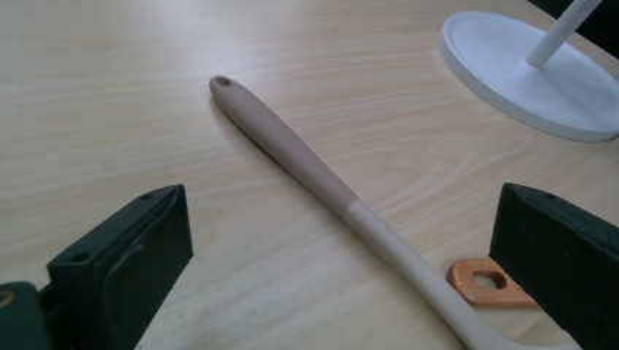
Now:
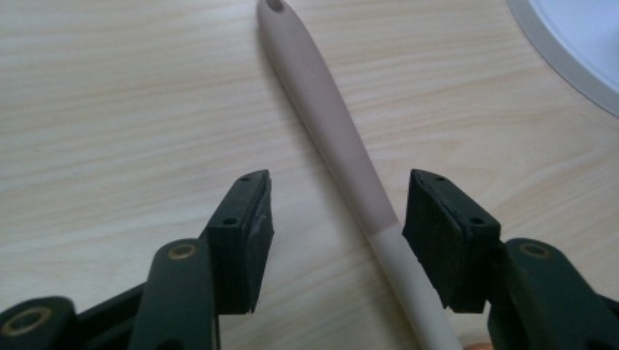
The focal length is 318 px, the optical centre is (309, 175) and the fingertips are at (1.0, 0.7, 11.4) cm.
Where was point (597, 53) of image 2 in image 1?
[513, 88]
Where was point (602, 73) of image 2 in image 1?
[518, 101]
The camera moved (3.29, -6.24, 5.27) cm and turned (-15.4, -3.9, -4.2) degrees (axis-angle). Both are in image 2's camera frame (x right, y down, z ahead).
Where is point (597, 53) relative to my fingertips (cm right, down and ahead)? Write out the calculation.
Match in image 1: (513, 88)
Lens distortion: small
With the camera's turn undone = (513, 88) rotated by (15.4, 3.9, 4.2) degrees = (582, -2)
Parallax in y = -2 - 53 = -55 px
Pixels from centre = -2 - 175 = -177 px
Depth = (focal length * move down - pixels from centre * move ahead) / parallax = (318 * (-6.24) - (-177) * 5.27) / (-55) = (-1984.32 - (-932.79)) / (-55) = -1051.53 / (-55) = 19.1 cm
Right of the camera: about 17.5 cm
Down from the camera: about -7.4 cm
Offset = (right, down, depth) - fingertips = (17.5, -7.4, 19.1) - (1.0, 0.7, 11.4) = (16.5, -8.1, 7.7) cm
If I closed now, would that point be between the fingertips? no
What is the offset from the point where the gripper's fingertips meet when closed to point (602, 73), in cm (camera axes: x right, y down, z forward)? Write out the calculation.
Match in image 1: (518, 101)
Lens distortion: small
With the camera's turn undone = (518, 101) rotated by (15.4, 3.9, 4.2) degrees = (584, 15)
Parallax in y = 15 - 73 = -58 px
Pixels from centre = 15 - 175 = -160 px
Depth = (focal length * move down - pixels from centre * move ahead) / parallax = (318 * (-6.24) - (-160) * 5.27) / (-58) = (-1984.32 - (-843.2)) / (-58) = -1141.12 / (-58) = 19.7 cm
Right of the camera: about 18.3 cm
Down from the camera: about -6.4 cm
Offset = (right, down, depth) - fingertips = (18.3, -6.4, 19.7) - (1.0, 0.7, 11.4) = (17.3, -7.1, 8.3) cm
If I closed now, would that point be between the fingertips? no
